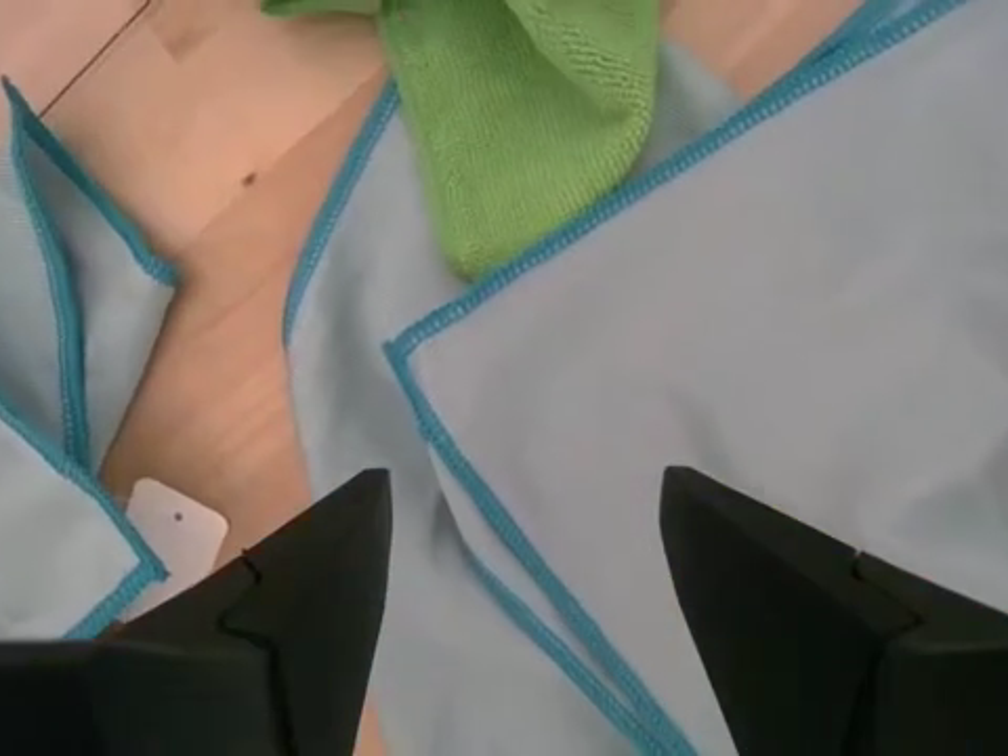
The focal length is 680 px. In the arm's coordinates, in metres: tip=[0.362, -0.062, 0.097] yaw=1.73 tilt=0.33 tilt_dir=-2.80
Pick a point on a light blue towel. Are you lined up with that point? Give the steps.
Light blue towel: pixel (841, 334)
Going straight down, the gripper lands at: (521, 437)
Offset right in the picture ≈ 0.093 m
Offset up in the picture ≈ 0.031 m
Picture right, in the arm's axes = (cos(yaw), sin(yaw)) = (cos(1.73), sin(1.73)) = (-0.159, 0.987)
Picture up, in the arm's axes = (-sin(yaw), cos(yaw)) = (-0.987, -0.159)
Move = offset right × picture right + offset up × picture up = 0.093 × (-0.159, 0.987) + 0.031 × (-0.987, -0.159) = (-0.045, 0.087) m
Target = tip + move = (0.362, -0.062) + (-0.045, 0.087) = (0.317, 0.025) m
Distance to move = √((-0.045)² + 0.087²) = 0.098 m
Lined up (within 0.02 m)? 0.098 ≥ 0.02, so no
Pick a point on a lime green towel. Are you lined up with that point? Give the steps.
Lime green towel: pixel (523, 106)
Going straight down, the gripper lands at: (521, 437)
Offset right in the picture ≈ 0.001 m
Offset up in the picture ≈ 0.098 m
Picture right, in the arm's axes = (cos(yaw), sin(yaw)) = (cos(1.73), sin(1.73)) = (-0.159, 0.987)
Picture up, in the arm's axes = (-sin(yaw), cos(yaw)) = (-0.987, -0.159)
Move = offset right × picture right + offset up × picture up = 0.001 × (-0.159, 0.987) + 0.098 × (-0.987, -0.159) = (-0.097, -0.015) m
Target = tip + move = (0.362, -0.062) + (-0.097, -0.015) = (0.265, -0.077) m
Distance to move = √((-0.097)² + (-0.015)²) = 0.098 m
Lined up (within 0.02 m)? 0.098 ≥ 0.02, so no
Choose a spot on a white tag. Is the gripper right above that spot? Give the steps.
White tag: pixel (177, 523)
Going straight down, the gripper lands at: (521, 437)
Offset right in the picture ≈ -0.113 m
Offset up in the picture ≈ -0.030 m
Picture right, in the arm's axes = (cos(yaw), sin(yaw)) = (cos(1.73), sin(1.73)) = (-0.159, 0.987)
Picture up, in the arm's axes = (-sin(yaw), cos(yaw)) = (-0.987, -0.159)
Move = offset right × picture right + offset up × picture up = -0.113 × (-0.159, 0.987) + (-0.030) × (-0.987, -0.159) = (0.048, -0.107) m
Target = tip + move = (0.362, -0.062) + (0.048, -0.107) = (0.410, -0.169) m
Distance to move = √(0.048² + (-0.107)²) = 0.117 m
Lined up (within 0.02 m)? 0.117 ≥ 0.02, so no
